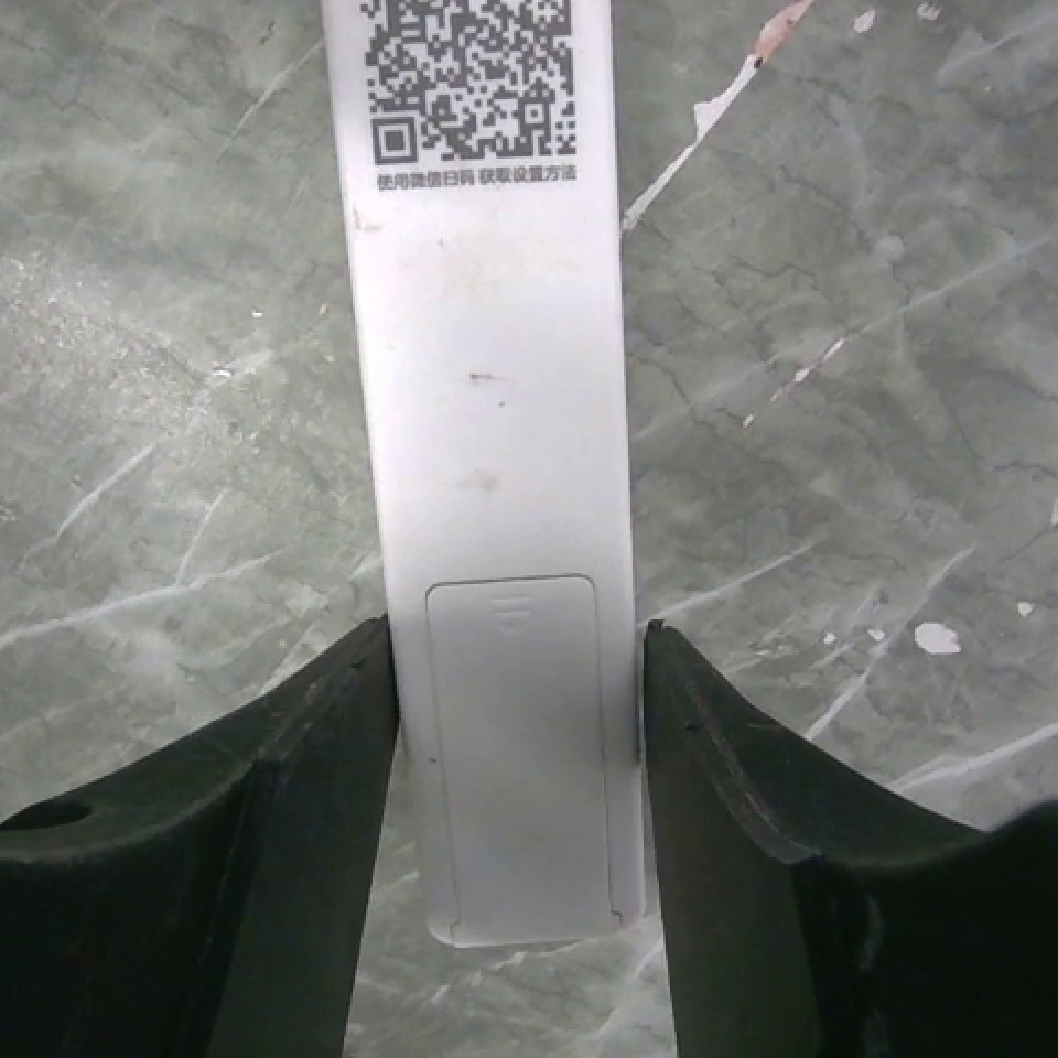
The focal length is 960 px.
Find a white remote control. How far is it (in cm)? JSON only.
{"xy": [470, 78], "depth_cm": 11.5}
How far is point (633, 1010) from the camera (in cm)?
18.1
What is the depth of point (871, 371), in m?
0.149
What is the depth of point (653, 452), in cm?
15.1
